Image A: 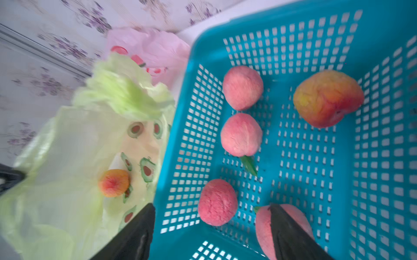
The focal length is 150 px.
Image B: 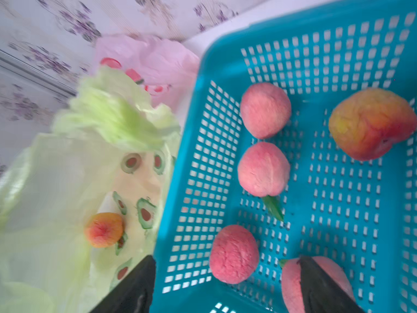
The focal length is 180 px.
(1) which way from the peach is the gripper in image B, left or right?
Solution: right
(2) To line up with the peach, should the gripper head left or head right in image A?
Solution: left
